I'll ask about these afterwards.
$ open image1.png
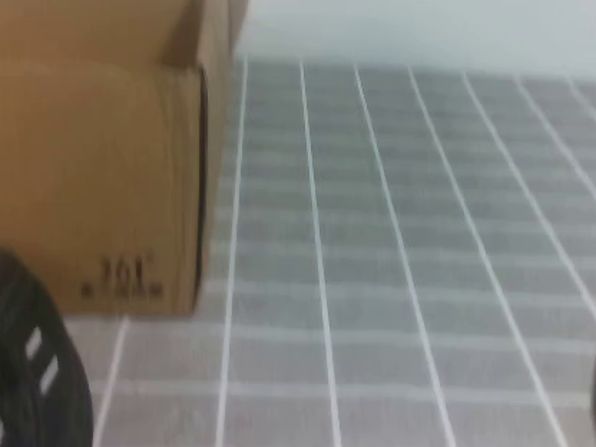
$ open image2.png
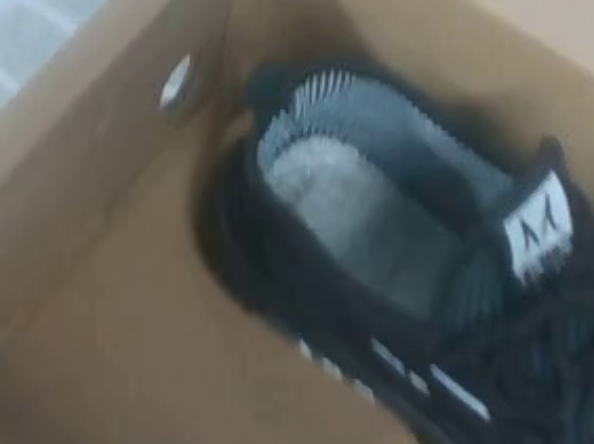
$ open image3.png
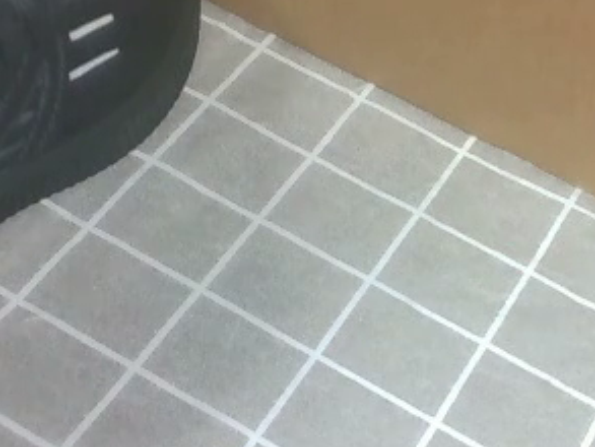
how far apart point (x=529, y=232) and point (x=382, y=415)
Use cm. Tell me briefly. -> Around 10.4 cm.
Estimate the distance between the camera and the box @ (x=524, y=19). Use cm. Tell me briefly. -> About 44.0 cm.
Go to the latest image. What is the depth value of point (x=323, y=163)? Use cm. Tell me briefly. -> Close to 48.0 cm.
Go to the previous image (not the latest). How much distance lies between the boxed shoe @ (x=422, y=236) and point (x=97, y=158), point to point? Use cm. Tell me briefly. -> Close to 12.1 cm.
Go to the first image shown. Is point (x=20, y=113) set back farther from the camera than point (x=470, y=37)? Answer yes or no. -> No.
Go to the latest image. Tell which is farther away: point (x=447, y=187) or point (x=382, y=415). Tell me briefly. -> Point (x=447, y=187), I'd say.
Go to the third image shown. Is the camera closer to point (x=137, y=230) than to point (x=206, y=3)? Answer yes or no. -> Yes.
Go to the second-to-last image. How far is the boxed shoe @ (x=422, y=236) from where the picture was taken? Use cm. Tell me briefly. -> Close to 46.5 cm.
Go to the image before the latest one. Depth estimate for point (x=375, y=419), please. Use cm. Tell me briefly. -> Roughly 48.7 cm from the viewpoint.
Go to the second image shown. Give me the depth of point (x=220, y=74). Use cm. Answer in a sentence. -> Its depth is about 52.9 cm.
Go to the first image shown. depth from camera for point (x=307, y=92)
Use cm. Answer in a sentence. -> Point (x=307, y=92) sits about 70.4 cm away.
